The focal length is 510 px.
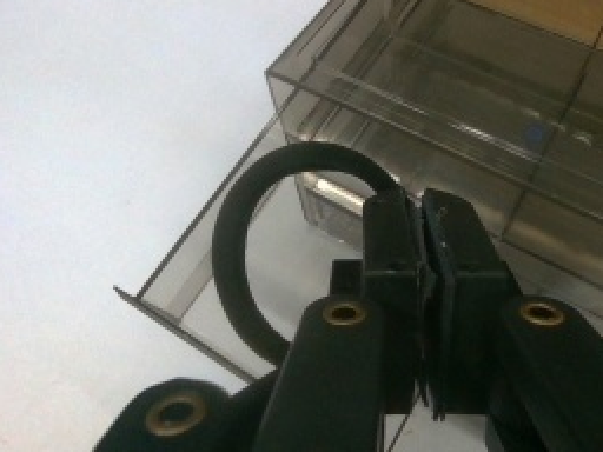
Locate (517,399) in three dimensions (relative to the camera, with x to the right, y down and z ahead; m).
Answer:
(0.030, 0.024, 0.069)

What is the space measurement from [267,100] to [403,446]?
0.18m

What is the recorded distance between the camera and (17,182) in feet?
0.92

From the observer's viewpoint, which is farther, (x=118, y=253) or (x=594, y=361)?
(x=118, y=253)

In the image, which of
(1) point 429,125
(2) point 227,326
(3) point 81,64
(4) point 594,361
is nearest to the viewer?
(4) point 594,361

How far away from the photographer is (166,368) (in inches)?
8.89

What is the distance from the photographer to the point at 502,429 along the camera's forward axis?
74mm

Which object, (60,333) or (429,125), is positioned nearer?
(429,125)

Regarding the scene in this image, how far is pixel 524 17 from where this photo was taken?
0.22 meters

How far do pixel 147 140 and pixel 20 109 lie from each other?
3.18 inches

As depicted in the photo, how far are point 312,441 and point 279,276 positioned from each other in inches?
7.22

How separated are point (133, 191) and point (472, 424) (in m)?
0.19

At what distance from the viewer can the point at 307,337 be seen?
0.07m

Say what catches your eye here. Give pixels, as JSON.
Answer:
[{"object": "black rubber ring", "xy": [239, 243]}]

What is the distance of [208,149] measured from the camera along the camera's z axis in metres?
0.27

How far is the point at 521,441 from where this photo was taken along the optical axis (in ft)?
0.23

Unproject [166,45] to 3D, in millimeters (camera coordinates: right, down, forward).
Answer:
(-79, -107, 309)

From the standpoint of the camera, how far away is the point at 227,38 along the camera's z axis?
305 mm
